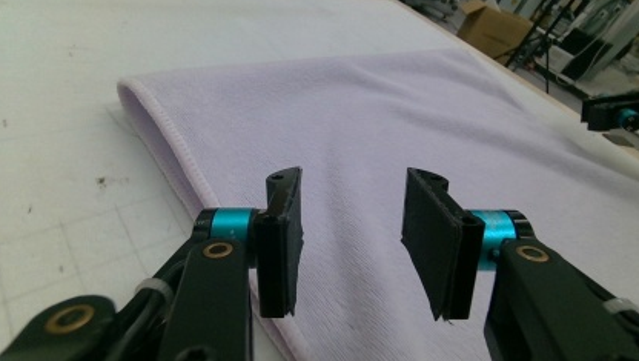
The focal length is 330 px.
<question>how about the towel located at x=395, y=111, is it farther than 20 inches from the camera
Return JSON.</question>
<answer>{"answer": false}</answer>
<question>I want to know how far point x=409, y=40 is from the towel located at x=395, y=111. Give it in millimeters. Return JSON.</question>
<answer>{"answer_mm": 209}</answer>
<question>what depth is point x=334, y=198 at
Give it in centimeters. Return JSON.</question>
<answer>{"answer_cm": 18.7}</answer>
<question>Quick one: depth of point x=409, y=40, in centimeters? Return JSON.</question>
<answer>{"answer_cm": 43.0}</answer>
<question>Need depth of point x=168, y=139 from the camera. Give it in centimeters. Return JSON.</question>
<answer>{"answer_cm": 15.8}</answer>
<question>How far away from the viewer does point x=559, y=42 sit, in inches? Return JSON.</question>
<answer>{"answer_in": 114.3}</answer>
